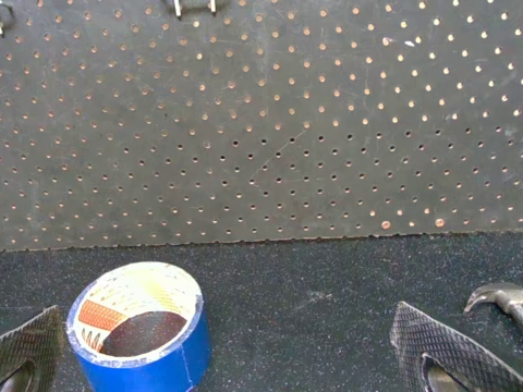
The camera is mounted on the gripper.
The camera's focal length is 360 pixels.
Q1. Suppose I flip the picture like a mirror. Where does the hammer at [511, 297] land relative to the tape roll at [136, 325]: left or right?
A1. left

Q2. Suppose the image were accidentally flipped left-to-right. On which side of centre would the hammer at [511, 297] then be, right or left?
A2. left

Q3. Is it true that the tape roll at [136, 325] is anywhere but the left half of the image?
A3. no

